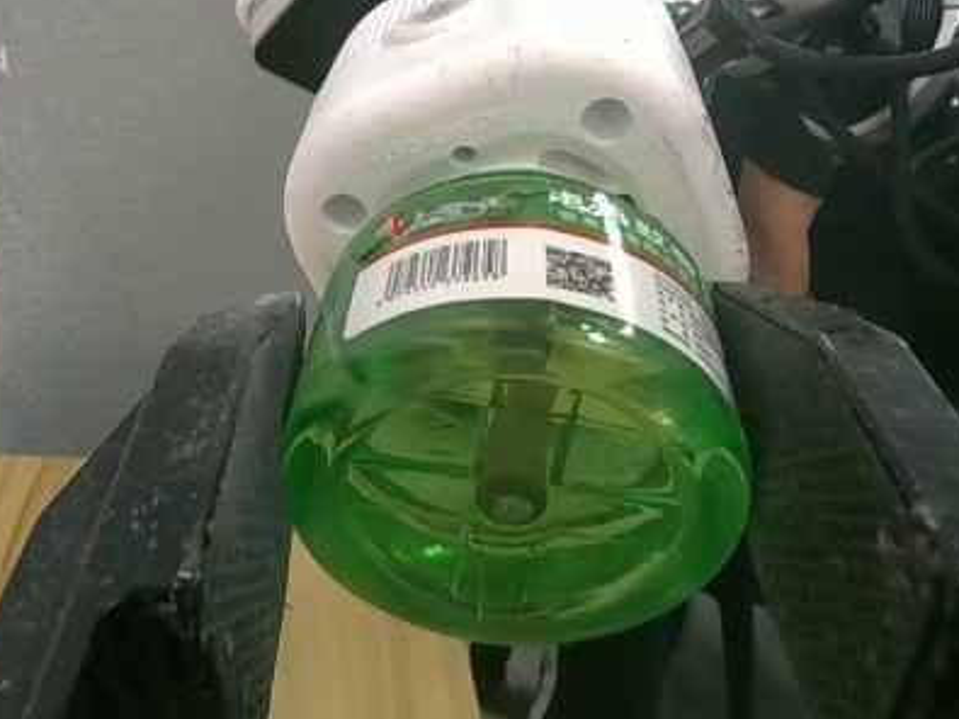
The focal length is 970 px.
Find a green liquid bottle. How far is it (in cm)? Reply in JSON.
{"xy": [518, 457], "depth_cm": 8.3}
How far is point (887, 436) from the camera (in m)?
0.07
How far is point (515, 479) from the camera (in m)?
0.08
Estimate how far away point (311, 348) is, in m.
0.09
